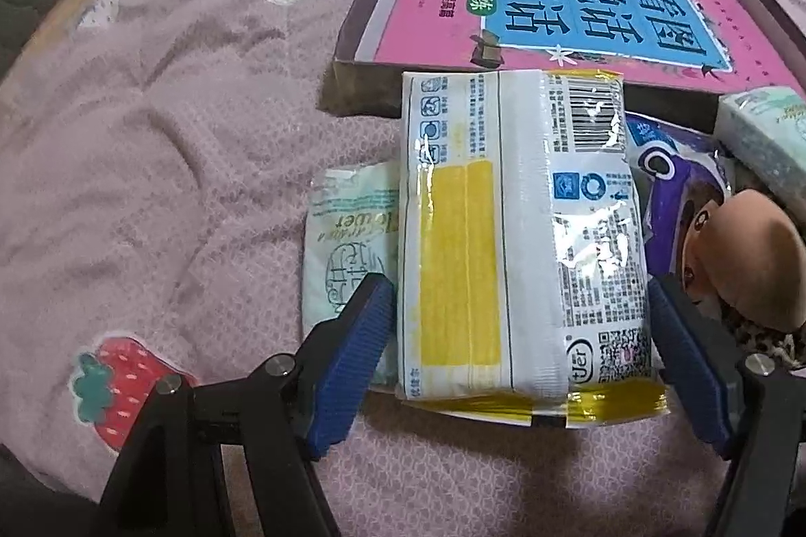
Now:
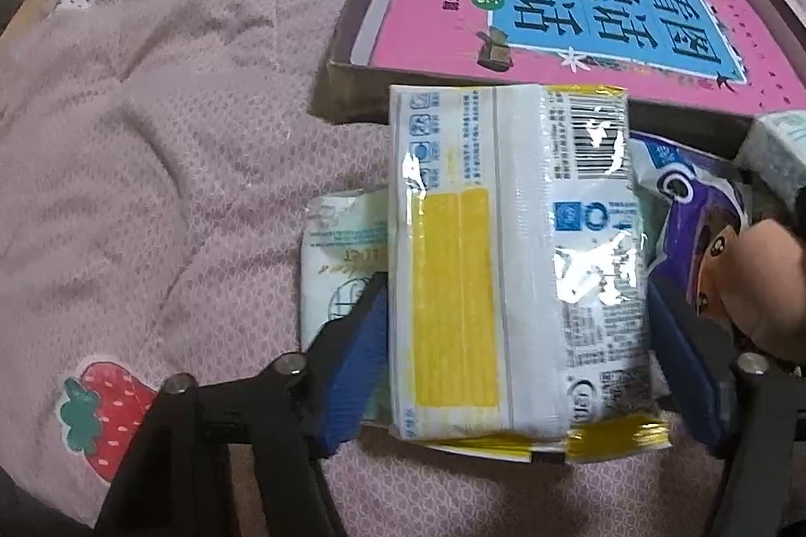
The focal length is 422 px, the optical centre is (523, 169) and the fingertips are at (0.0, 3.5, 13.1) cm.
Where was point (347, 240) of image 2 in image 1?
[345, 207]
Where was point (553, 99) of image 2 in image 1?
[552, 81]
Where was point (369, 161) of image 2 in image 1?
[369, 145]
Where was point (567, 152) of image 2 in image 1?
[566, 128]
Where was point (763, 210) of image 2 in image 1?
[744, 182]
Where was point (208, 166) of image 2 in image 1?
[225, 157]
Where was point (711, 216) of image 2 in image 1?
[694, 190]
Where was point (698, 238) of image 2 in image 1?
[681, 213]
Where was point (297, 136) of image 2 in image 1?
[306, 127]
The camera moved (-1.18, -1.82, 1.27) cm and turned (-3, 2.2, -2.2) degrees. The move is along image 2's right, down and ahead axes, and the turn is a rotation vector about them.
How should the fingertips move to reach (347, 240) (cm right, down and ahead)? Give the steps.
Match in image 1: (345, 207)
Lens distortion: small
Without the rotation = (345, 207) rotated by (3, -2.2, 2.2) degrees = (325, 178)
Parallax in y = 178 - 240 = -62 px
Pixels from centre = 178 - 169 = 9 px
Depth = (focal length × move down - pixels from centre × move ahead) / parallax = (422 × (-1.82) - 9 × 1.27) / (-62) = (-768.04 - 11.43) / (-62) = -779.47 / (-62) = 12.6 cm
Right of the camera ≈ -5.7 cm
Down from the camera ≈ 2.3 cm
From the fingertips = (right, down, depth) - fingertips = (-5.7, 2.3, 12.6) - (0.0, 3.5, 13.1) = (-5.7, -1.2, -0.5) cm
Would the fingertips close on that exact spot? no
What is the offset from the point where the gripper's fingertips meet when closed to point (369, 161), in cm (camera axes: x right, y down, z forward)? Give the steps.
Match in image 1: (369, 145)
Lens distortion: small
Without the rotation = (369, 145) rotated by (3, -2.2, 2.2) degrees = (351, 116)
Parallax in y = 116 - 161 = -45 px
Pixels from centre = 116 - 169 = -53 px
Depth = (focal length × move down - pixels from centre × move ahead) / parallax = (422 × (-1.82) - (-53) × 1.27) / (-45) = (-768.04 - (-67.31)) / (-45) = -700.73 / (-45) = 15.6 cm
Right of the camera ≈ -6.0 cm
Down from the camera ≈ -0.3 cm
From the fingertips = (right, down, depth) - fingertips = (-6.0, -0.3, 15.6) - (0.0, 3.5, 13.1) = (-6.0, -3.8, 2.5) cm
Would the fingertips close on that exact spot? no
